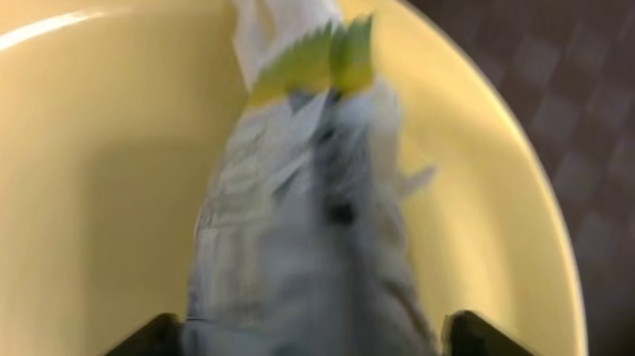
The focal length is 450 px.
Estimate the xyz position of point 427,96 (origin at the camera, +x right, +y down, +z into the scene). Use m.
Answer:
(0.026, -0.019, 0.105)

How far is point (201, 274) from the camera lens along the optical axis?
7.9 centimetres

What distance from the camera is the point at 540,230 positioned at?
0.336ft

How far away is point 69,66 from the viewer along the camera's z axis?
0.11 meters

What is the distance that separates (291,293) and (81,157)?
72 millimetres

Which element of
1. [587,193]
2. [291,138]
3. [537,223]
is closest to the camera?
[291,138]

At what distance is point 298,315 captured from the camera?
0.07 m

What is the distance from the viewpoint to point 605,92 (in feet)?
0.43

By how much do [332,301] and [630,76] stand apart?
118 mm

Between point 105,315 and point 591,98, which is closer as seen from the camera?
point 105,315

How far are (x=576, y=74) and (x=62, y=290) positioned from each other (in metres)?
0.15

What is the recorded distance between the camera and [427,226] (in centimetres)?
11.3

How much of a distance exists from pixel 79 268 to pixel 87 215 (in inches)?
0.53

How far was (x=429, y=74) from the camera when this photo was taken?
0.10 metres

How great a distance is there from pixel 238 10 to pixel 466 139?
62mm

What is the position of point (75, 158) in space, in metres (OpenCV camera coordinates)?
(-0.061, -0.005, 0.112)

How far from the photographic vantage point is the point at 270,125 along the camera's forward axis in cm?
7.7

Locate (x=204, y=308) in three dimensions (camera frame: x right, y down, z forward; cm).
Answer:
(-2.0, 2.3, 7.8)

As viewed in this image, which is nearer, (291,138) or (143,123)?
(291,138)

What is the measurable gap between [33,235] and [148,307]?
33 millimetres

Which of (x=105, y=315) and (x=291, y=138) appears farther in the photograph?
(x=105, y=315)

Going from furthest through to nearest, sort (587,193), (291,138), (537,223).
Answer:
(587,193) > (537,223) > (291,138)

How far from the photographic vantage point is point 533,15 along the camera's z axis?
0.13 meters
